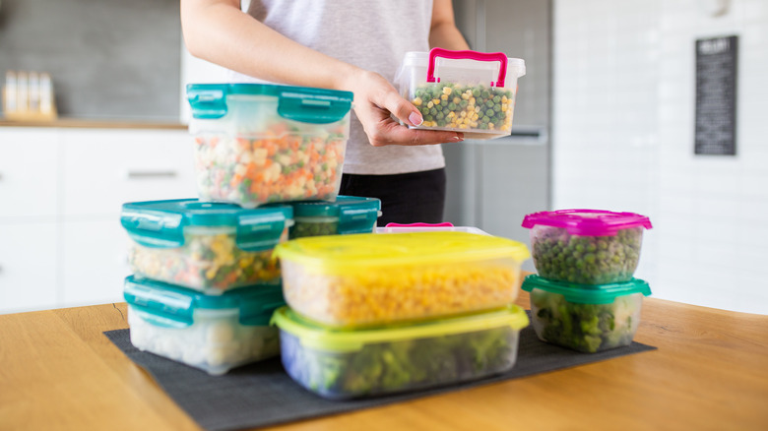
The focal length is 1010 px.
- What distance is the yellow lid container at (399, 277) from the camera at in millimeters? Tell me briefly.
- Estimated at 828mm.
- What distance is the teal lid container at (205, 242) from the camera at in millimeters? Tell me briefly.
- Estimated at 888mm.
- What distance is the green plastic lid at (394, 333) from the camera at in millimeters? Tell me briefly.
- Estimated at 825mm.
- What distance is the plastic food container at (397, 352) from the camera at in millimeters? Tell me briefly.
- Estimated at 837mm.
